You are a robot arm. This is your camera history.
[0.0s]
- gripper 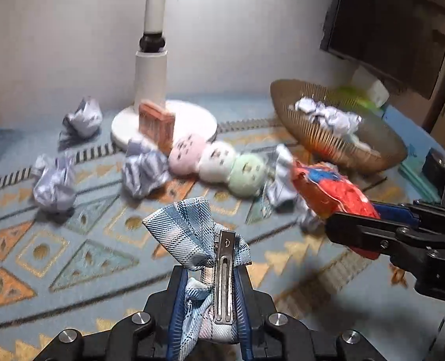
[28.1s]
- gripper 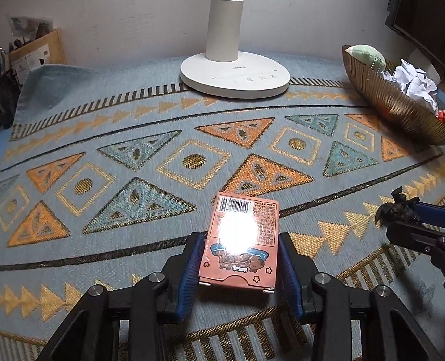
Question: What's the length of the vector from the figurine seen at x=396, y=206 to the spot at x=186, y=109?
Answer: 22.7 centimeters

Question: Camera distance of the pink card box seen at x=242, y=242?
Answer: 10.7 centimeters

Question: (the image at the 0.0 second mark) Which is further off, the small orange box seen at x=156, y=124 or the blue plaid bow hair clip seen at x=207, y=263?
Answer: the small orange box

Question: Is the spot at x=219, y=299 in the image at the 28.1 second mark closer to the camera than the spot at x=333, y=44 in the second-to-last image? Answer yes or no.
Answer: yes

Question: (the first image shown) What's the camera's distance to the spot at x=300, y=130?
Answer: 31.8 centimeters

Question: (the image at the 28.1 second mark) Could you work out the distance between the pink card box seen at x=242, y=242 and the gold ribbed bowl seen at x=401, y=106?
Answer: 25.4 centimeters

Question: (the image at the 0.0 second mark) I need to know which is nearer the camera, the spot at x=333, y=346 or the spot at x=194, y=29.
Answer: the spot at x=333, y=346

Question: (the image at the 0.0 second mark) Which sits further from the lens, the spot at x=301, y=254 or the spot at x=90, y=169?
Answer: the spot at x=90, y=169

